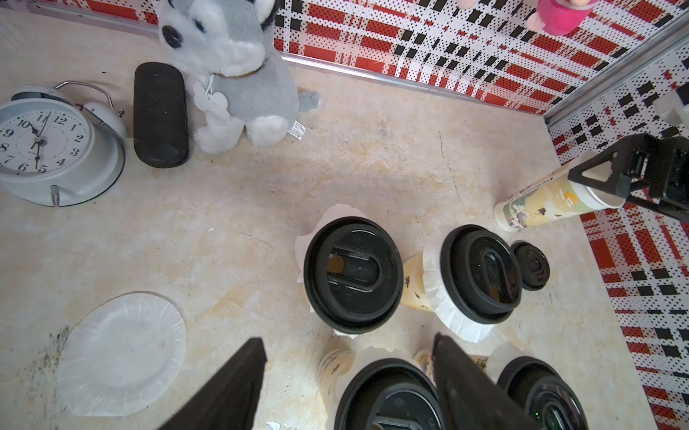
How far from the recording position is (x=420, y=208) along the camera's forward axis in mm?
459

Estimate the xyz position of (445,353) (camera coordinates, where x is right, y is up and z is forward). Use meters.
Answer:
(0.033, -0.045, 0.083)

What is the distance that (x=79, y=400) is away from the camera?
0.254 m

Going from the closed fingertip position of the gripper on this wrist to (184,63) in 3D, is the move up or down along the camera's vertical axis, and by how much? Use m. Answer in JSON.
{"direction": "up", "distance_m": 0.195}

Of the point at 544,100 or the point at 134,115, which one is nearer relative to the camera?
the point at 134,115

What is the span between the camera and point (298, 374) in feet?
1.044

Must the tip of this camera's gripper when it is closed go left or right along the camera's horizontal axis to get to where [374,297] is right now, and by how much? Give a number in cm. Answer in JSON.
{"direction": "right", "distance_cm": 2.1}

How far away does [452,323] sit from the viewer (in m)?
0.219

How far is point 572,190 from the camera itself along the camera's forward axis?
0.359 meters

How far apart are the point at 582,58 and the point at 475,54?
25.2 centimetres

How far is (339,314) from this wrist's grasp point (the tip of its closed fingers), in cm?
8.8

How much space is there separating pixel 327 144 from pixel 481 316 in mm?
344

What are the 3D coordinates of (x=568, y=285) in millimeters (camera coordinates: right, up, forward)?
(458, -142, 504)

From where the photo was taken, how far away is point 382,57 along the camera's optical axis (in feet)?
1.808

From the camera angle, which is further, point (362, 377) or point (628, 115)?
point (628, 115)

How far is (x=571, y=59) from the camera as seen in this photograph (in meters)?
0.565

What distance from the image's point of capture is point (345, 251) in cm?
19.4

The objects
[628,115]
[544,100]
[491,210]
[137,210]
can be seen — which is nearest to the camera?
[137,210]

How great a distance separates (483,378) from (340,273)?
0.426ft

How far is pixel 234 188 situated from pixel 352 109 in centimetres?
27.1

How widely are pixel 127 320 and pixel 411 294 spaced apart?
1.111 ft

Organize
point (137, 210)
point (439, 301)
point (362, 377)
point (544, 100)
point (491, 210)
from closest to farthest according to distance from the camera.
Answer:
1. point (362, 377)
2. point (439, 301)
3. point (137, 210)
4. point (491, 210)
5. point (544, 100)

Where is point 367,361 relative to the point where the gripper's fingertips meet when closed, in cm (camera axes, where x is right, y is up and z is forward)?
(1.5, -5.9, 9.5)

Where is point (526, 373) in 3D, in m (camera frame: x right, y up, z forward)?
(0.158, -0.135, 0.215)

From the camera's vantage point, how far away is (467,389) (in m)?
0.068

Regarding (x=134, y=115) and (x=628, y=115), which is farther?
(x=628, y=115)

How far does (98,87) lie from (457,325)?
1.682 feet
